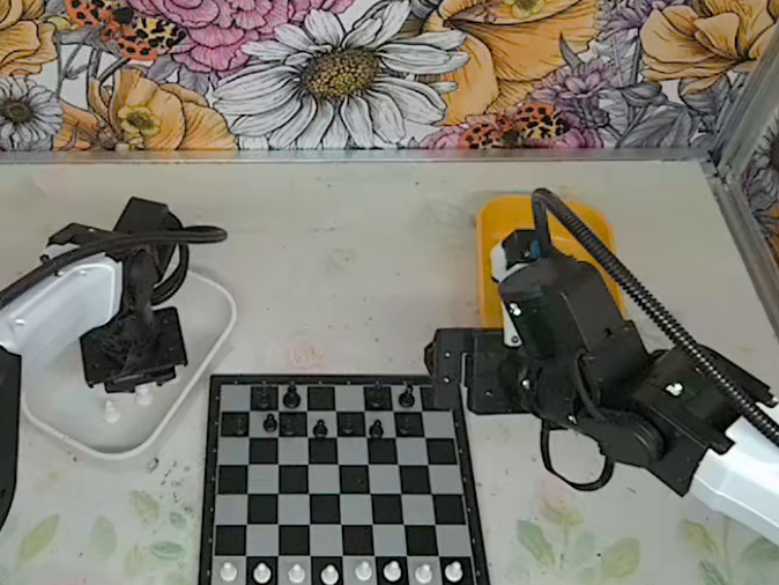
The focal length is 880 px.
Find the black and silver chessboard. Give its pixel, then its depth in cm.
(360, 520), 89.3 cm
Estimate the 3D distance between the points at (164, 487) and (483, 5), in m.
0.696
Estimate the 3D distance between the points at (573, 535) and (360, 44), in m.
0.640
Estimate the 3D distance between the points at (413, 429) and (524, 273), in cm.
38.0
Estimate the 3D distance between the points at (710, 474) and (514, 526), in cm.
41.5
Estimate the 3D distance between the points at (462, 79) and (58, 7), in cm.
54.1
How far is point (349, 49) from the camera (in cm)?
115.4
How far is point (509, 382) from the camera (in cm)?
67.9
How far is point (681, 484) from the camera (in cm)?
53.7
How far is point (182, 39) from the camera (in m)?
1.141
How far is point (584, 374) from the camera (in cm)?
57.6
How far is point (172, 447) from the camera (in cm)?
95.9
